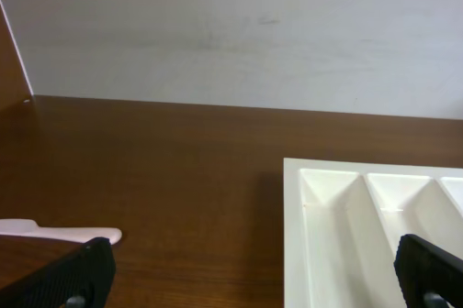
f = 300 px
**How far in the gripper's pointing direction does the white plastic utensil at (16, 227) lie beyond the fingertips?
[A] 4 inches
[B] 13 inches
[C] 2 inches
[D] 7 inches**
[D] 7 inches

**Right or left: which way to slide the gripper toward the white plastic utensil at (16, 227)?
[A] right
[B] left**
[B] left

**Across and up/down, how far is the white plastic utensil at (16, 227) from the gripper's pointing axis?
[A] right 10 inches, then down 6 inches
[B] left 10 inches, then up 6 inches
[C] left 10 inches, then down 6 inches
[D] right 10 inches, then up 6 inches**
[C] left 10 inches, then down 6 inches

